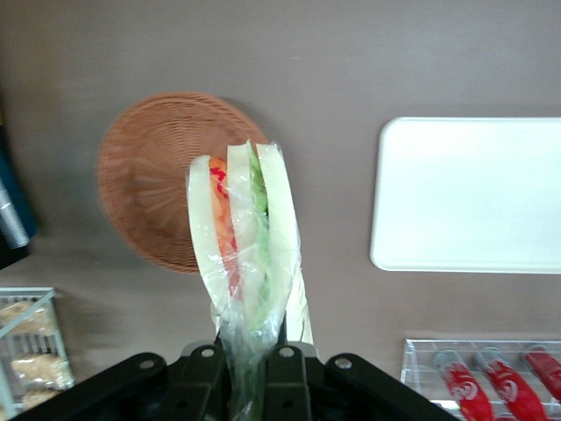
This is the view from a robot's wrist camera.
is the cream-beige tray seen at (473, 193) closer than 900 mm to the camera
Yes
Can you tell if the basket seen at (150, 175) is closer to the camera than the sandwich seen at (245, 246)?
No
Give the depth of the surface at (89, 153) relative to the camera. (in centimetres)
58 cm
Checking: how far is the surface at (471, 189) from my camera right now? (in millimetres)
562 mm
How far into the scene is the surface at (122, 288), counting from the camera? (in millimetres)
658 mm
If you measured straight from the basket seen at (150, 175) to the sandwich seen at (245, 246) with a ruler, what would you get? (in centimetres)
48 cm
